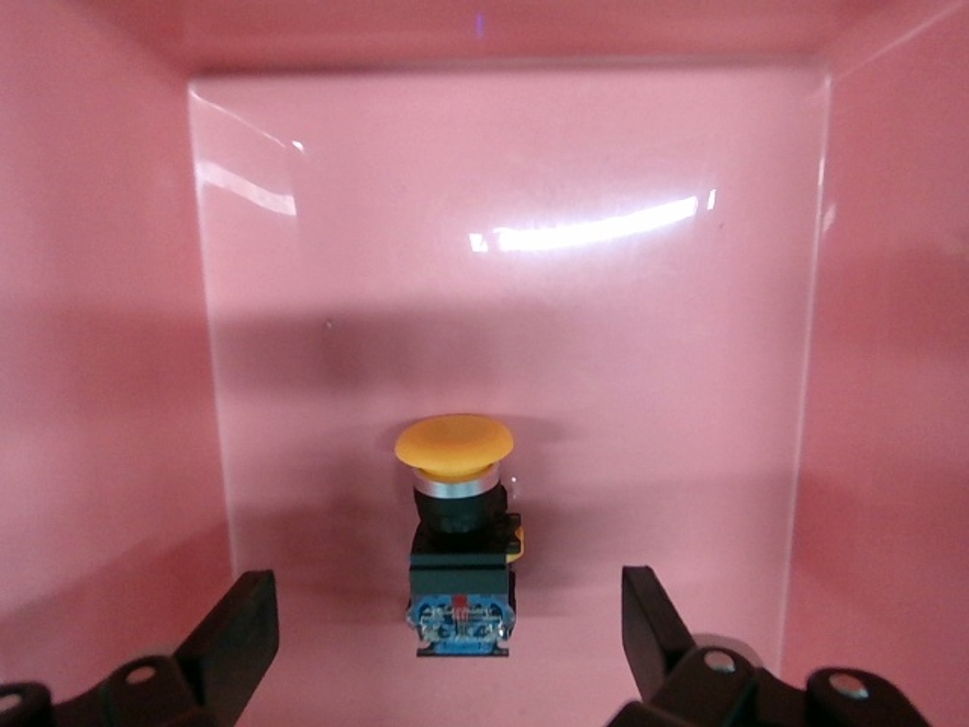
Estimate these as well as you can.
remaining fingertip advance to the button at x=458, y=515: 2.9 cm
finger alignment to the button at x=458, y=515: right by 0.1 cm, up by 0.8 cm
